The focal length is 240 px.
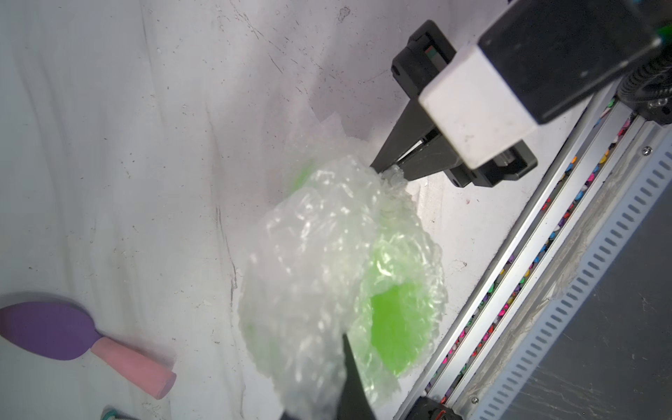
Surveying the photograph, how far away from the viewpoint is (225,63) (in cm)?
24.1

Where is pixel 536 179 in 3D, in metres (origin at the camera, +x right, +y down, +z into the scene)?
(0.240, -0.030, 0.275)

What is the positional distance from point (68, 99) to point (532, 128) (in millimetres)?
380

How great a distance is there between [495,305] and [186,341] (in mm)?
395

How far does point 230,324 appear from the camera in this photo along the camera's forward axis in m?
0.289

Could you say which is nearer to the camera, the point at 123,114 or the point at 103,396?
the point at 123,114

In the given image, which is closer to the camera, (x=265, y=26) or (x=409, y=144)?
(x=409, y=144)

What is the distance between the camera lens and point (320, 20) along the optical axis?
0.782 feet

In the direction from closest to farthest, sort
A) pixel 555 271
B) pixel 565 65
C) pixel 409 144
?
pixel 565 65 → pixel 409 144 → pixel 555 271

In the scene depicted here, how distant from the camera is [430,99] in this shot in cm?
7.9

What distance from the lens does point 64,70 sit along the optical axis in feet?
0.771

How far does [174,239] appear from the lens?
0.269 metres

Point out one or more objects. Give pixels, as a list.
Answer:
- bubble wrap (320, 254)

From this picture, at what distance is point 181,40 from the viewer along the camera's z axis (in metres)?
0.235

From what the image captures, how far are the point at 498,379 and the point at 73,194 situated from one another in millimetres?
564

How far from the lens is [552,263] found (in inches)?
11.67

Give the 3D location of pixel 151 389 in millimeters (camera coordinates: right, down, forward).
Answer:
(-202, 190, 261)

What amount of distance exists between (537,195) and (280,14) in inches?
13.64
